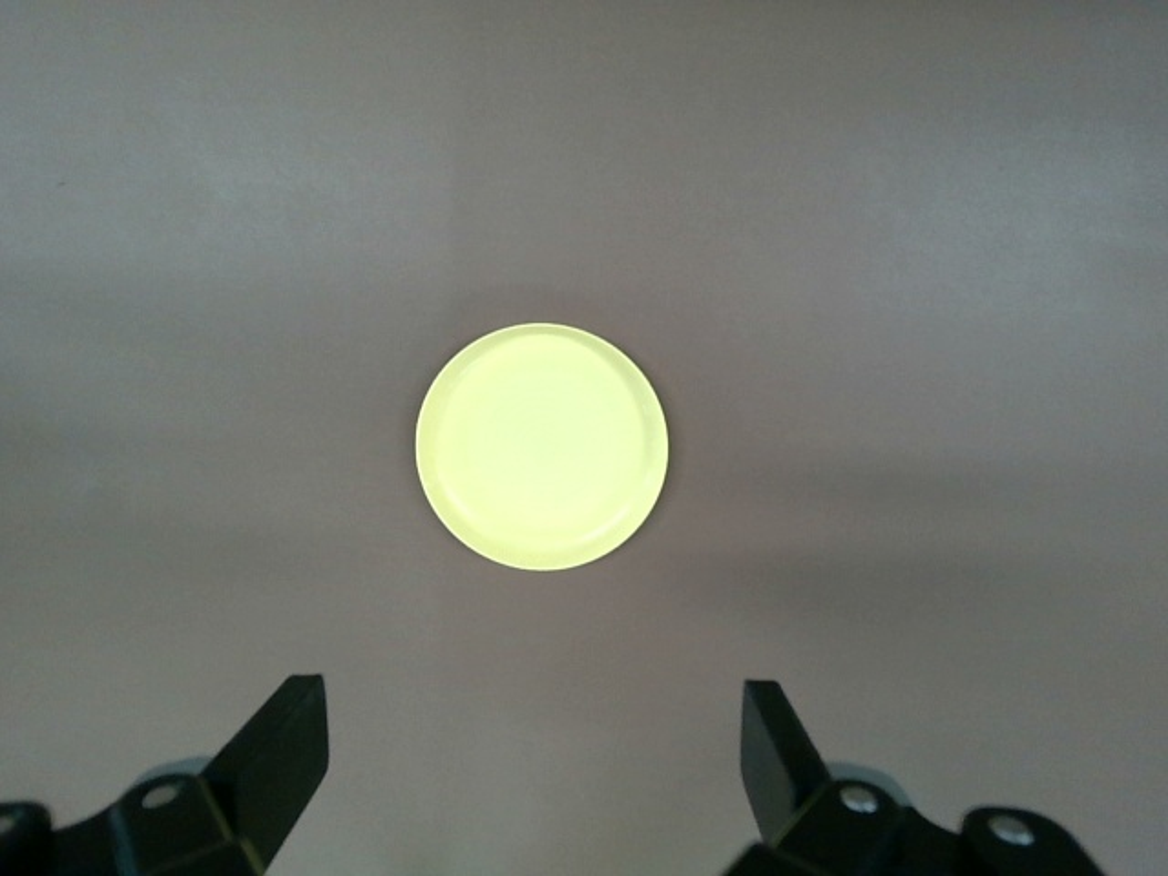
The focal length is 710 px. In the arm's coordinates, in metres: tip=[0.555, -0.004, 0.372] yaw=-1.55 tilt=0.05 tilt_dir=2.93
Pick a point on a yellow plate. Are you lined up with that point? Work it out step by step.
Yellow plate: pixel (541, 448)
Going straight down, the gripper lands at: (574, 439)
Gap right in the picture ≈ -0.025 m
Gap up in the picture ≈ -0.005 m
Picture right, in the arm's axes = (cos(yaw), sin(yaw)) = (cos(-1.55), sin(-1.55)) = (0.021, -1.000)
Picture up, in the arm's axes = (-sin(yaw), cos(yaw)) = (1.000, 0.021)
Move = gap right · picture right + gap up · picture up = -0.025 · (0.021, -1.000) + (-0.005) · (1.000, 0.021) = (-0.006, 0.025) m
New position = tip + move = (0.555, -0.004) + (-0.006, 0.025) = (0.549, 0.021) m
Length of the move = √((-0.006)² + 0.025²) = 0.026 m
Lined up (within 0.02 m)? 0.026 ≥ 0.02, so no
